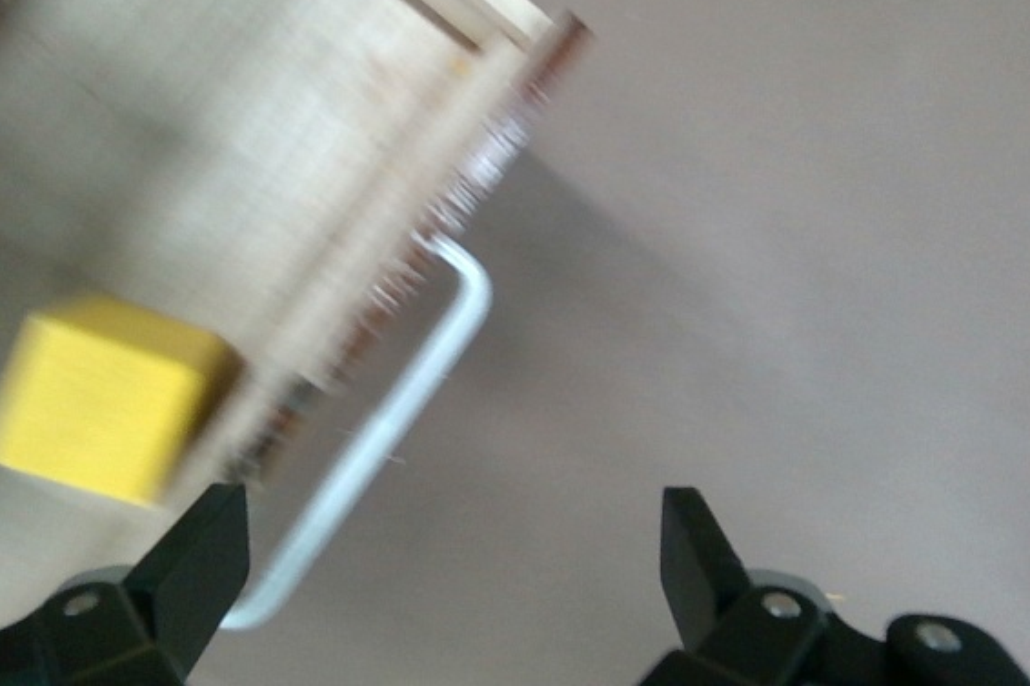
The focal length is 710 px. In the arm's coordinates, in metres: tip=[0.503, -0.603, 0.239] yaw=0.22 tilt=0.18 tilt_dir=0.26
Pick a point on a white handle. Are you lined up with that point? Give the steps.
White handle: pixel (454, 332)
Spot straight below the gripper: (403, 332)
Error right in the picture ≈ 0.029 m
Error up in the picture ≈ -0.001 m
Picture right, in the arm's axes = (cos(yaw), sin(yaw)) = (cos(0.22), sin(0.22)) = (0.976, 0.218)
Picture up, in the arm's axes = (-sin(yaw), cos(yaw)) = (-0.218, 0.976)
Move = error right × picture right + error up × picture up = 0.029 × (0.976, 0.218) + (-0.001) × (-0.218, 0.976) = (0.029, 0.005) m
Target = tip + move = (0.503, -0.603) + (0.029, 0.005) = (0.532, -0.598) m
Distance to move = √(0.029² + 0.005²) = 0.029 m
Lined up (within 0.02 m)? 0.029 ≥ 0.02, so no
